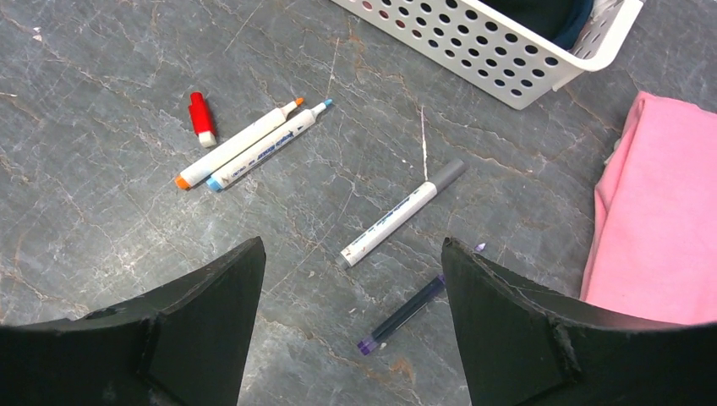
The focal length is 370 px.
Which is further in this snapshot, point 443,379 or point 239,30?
point 239,30

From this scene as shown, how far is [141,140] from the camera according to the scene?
0.27 m

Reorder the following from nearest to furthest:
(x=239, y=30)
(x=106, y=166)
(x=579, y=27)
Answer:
(x=579, y=27)
(x=106, y=166)
(x=239, y=30)

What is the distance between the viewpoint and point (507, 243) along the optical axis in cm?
28.1

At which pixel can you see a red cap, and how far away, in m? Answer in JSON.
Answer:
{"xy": [201, 118], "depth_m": 0.265}

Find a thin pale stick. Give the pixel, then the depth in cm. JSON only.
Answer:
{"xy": [423, 131], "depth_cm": 29.1}

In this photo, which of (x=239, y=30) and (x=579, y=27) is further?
(x=239, y=30)

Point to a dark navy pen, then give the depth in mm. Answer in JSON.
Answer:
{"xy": [402, 314], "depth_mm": 260}

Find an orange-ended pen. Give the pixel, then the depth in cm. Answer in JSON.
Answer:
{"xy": [237, 145], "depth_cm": 26.7}

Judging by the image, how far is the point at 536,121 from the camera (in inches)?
11.84

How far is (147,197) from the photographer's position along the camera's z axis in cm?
26.6

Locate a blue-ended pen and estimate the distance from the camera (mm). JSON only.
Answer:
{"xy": [269, 145], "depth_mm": 269}

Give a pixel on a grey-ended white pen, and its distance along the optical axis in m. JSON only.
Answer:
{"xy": [402, 212], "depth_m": 0.267}

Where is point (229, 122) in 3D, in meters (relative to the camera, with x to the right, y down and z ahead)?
(-0.098, -0.063, 0.280)

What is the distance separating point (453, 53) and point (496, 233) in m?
0.14

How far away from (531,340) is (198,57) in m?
0.30

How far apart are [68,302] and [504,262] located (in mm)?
313

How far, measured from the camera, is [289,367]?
0.25 meters

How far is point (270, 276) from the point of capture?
0.26m

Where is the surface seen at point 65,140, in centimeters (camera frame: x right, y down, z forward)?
(-21.6, -4.7, 26.8)

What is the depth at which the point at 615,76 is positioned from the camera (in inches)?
12.38

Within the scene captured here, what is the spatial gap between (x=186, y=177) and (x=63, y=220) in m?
0.09

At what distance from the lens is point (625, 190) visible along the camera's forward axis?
0.27 meters
